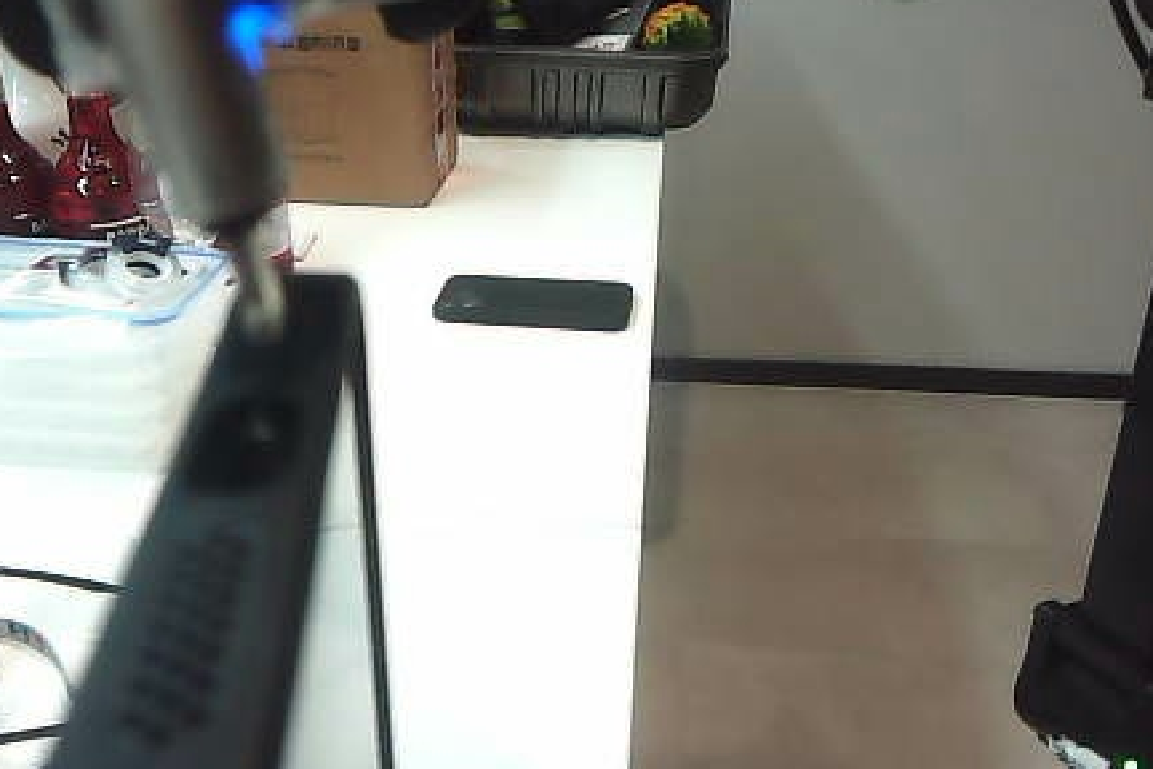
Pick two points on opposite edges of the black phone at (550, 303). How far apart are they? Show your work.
Physical span ≈ 16.2 cm
Edges: (439, 298), (631, 307)
Span in pixels = √((631 − 439)² + (307 − 298)²) = 192 px
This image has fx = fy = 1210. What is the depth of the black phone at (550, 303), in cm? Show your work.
Distance from the camera = focal length × physical span ÷ span in pixels = 1210 × 16.2 ÷ 192 = 102.1 cm
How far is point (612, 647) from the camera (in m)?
0.642
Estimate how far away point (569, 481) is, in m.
0.786
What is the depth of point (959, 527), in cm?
192.9
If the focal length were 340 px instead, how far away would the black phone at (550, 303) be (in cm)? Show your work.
Distance from the camera = focal length × physical span ÷ span in pixels = 340 × 16.2 ÷ 192 = 28.7 cm
